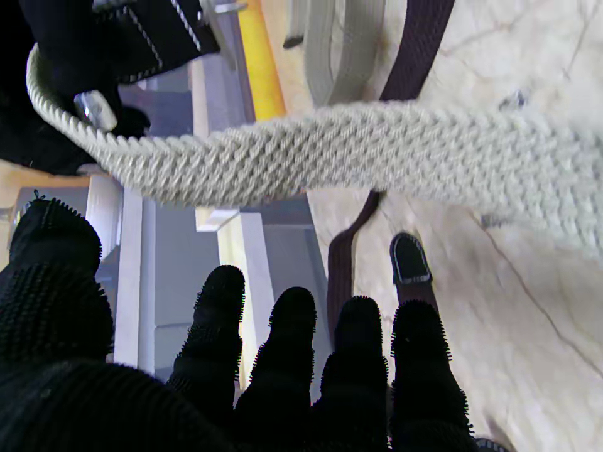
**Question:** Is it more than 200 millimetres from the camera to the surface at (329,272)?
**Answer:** Yes

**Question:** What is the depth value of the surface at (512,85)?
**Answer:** About 187 millimetres

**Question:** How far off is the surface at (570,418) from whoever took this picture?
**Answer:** About 170 millimetres

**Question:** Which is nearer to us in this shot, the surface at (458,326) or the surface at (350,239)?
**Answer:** The surface at (458,326)

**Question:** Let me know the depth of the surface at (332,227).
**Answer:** About 468 millimetres

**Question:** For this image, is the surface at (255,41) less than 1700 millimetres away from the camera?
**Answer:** Yes

